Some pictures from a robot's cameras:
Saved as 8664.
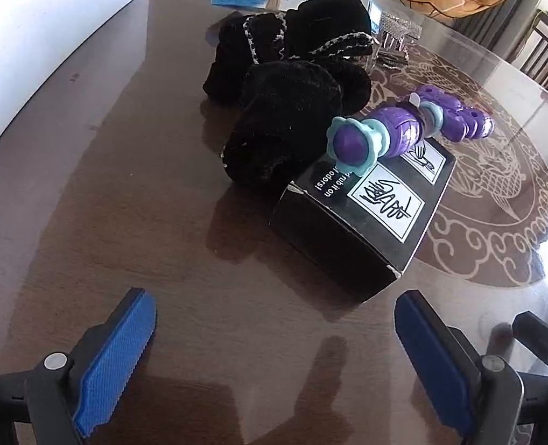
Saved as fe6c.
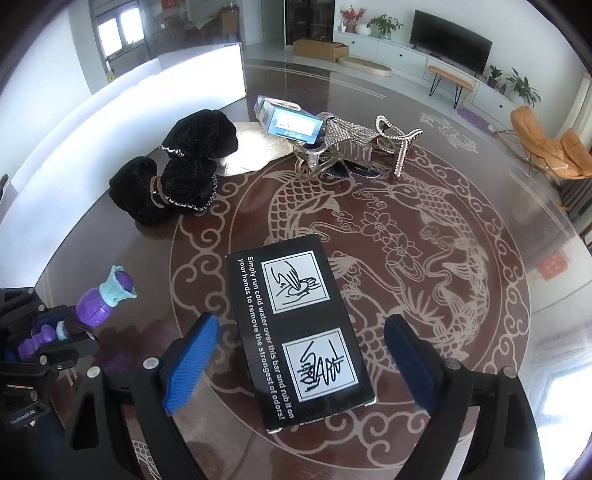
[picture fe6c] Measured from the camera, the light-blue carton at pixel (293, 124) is 14.7 centimetres away.
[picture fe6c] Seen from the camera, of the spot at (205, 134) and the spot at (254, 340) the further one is the spot at (205, 134).
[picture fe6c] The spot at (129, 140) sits 19.4 centimetres from the camera.
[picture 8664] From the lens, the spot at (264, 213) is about 14.6 centimetres away.
